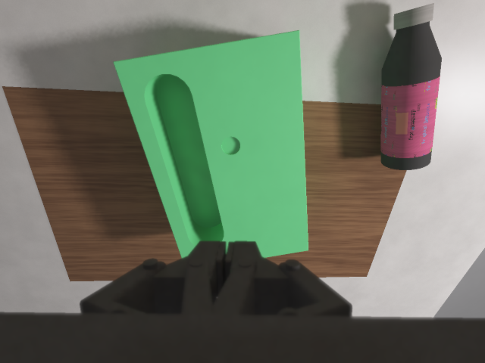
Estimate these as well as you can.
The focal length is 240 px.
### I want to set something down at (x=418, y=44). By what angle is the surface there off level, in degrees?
~26 deg

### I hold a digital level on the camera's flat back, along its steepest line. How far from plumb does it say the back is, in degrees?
~64 deg

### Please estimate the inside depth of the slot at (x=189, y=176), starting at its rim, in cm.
~4 cm

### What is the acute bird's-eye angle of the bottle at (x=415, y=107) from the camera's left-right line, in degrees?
~76 deg

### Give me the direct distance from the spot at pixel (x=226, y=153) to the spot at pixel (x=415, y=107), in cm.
~19 cm

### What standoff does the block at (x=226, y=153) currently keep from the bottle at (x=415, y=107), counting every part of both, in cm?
~10 cm

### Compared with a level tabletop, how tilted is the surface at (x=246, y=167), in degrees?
~0 deg

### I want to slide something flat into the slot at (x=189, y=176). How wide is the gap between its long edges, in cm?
~4 cm

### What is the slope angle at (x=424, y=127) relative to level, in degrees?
~5 deg

